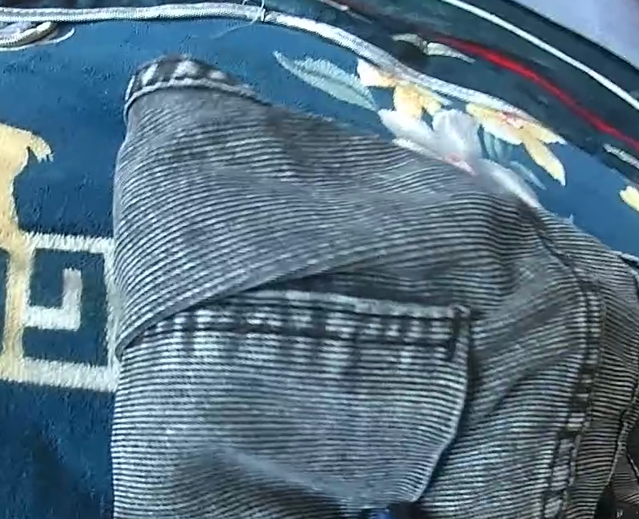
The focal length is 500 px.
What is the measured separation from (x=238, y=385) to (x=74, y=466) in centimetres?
6.6

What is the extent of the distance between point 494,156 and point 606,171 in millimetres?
156

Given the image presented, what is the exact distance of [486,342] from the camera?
10.5cm

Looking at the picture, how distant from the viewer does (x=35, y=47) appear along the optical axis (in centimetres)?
23.1

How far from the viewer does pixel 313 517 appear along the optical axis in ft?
0.311

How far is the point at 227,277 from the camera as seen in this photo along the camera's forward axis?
9.5 centimetres

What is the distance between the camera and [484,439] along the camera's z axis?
10.2cm

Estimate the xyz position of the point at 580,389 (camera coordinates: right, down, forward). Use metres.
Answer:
(0.066, 0.028, 0.109)

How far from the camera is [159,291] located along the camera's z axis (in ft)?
0.315

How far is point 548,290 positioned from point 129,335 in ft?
0.323

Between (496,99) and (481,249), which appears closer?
(481,249)

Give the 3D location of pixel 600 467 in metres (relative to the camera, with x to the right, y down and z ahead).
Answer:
(0.081, 0.052, 0.114)

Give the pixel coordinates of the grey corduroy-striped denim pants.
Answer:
(317, 402)

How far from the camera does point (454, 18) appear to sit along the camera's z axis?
1.183 ft

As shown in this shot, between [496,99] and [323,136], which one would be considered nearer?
[323,136]

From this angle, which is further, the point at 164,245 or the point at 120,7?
the point at 120,7

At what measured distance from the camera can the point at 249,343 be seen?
9.4cm

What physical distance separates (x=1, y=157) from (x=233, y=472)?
0.173 meters
